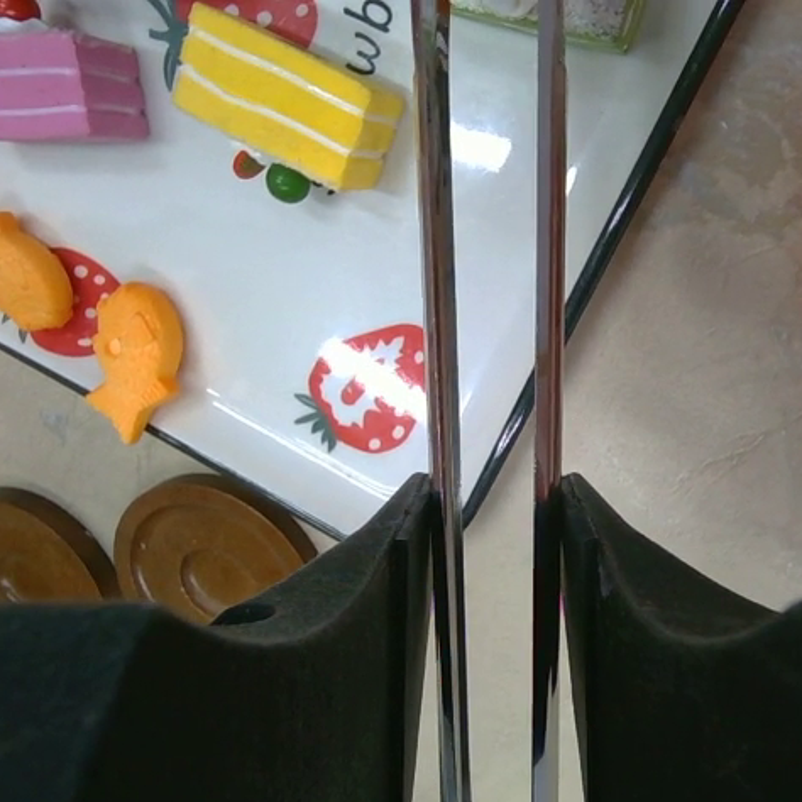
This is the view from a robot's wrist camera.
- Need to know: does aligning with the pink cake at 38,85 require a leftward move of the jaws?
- Yes
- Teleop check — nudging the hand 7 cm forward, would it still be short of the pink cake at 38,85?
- Yes
